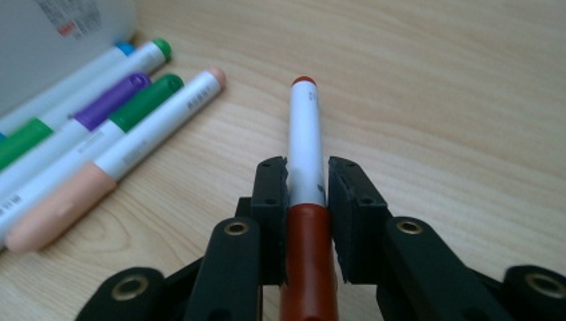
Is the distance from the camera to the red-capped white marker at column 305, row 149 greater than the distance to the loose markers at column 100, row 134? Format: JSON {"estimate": false}
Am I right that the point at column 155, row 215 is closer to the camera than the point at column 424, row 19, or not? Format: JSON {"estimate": true}
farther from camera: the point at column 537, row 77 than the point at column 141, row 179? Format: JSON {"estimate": true}
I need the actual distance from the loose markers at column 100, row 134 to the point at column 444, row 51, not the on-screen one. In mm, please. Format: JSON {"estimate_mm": 228}
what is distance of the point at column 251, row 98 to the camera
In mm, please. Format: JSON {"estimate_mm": 185}
